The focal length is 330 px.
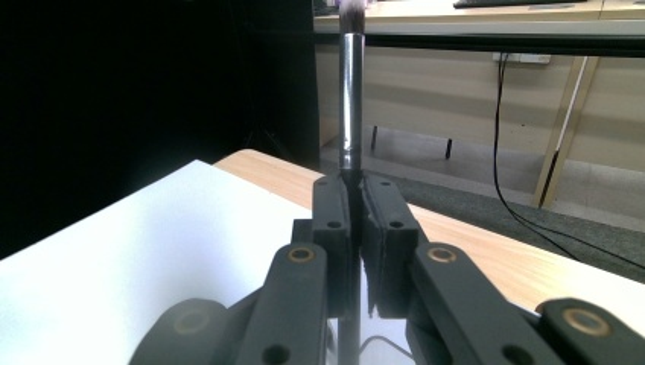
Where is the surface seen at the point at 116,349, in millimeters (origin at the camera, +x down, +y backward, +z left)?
(147, -287, 180)

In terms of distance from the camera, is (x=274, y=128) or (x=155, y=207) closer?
(x=155, y=207)

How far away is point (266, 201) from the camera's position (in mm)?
445

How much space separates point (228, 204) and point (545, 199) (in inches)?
53.94

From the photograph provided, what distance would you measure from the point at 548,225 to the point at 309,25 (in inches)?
47.08

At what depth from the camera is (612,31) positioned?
706mm

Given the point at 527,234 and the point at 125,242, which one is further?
the point at 527,234

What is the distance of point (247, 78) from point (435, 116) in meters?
0.80

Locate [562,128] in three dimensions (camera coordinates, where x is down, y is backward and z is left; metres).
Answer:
(-0.187, -1.149, -0.841)

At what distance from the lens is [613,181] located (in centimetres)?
142.6

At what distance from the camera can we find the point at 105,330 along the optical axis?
0.30 metres

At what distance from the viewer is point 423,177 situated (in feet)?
5.42

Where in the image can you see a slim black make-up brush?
(350, 98)

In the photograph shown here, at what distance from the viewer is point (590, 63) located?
1015 millimetres

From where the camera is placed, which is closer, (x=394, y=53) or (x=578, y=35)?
(x=578, y=35)

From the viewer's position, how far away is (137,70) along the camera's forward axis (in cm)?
77.6

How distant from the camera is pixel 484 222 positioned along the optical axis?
1361 mm

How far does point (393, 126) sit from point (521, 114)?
1.741 feet
